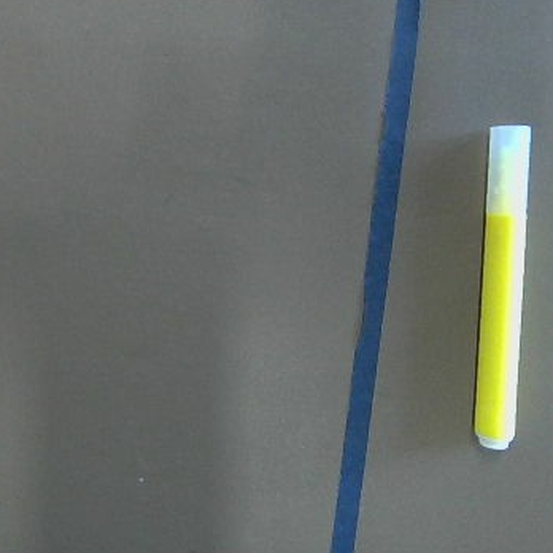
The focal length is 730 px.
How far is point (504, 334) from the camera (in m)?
0.30
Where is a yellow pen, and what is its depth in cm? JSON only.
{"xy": [507, 139], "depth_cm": 29.4}
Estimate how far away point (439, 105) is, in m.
0.30
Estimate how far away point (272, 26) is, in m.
0.31
